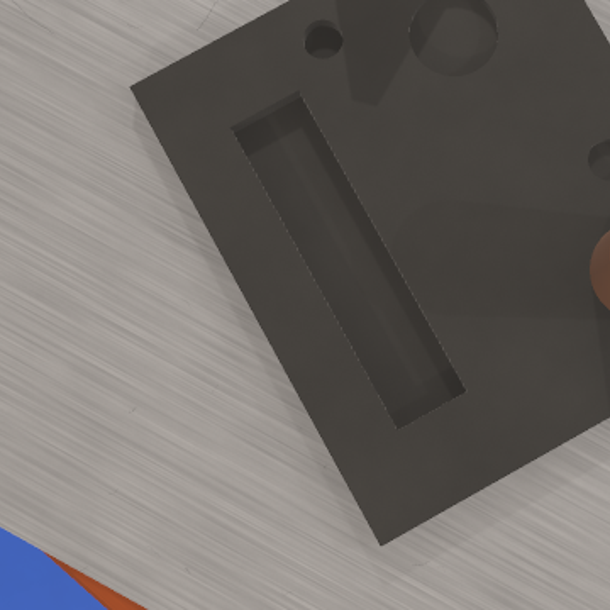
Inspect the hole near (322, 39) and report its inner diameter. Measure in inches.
0.7 inches
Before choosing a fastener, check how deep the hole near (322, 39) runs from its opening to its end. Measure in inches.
0.3 inches
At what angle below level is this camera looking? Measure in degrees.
82°
